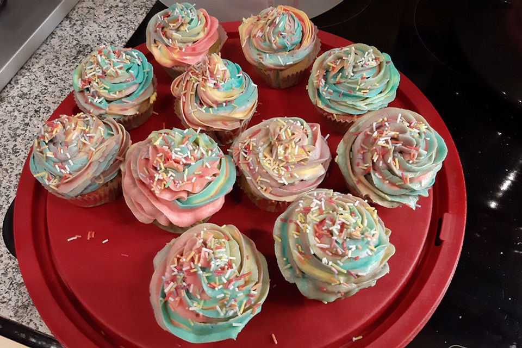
[INFO] the cupcake at [331, 245] - width: 7 centimeters.
[INFO] width of the cupcake with heavy sprinkles at [209, 283]: 7 centimeters.
[INFO] real distance the cupcake at [331, 245] to the paper cupcake wrapper at [125, 118]: 20 centimeters.
[INFO] width of the paper cupcake wrapper at [125, 118] in scene: 6 centimeters.
[INFO] more remote of the paper cupcake wrapper at [125, 118] and the cupcake at [331, 245]: The paper cupcake wrapper.
[INFO] depth reading for the cupcake with heavy sprinkles at [209, 283]: 36 centimeters.
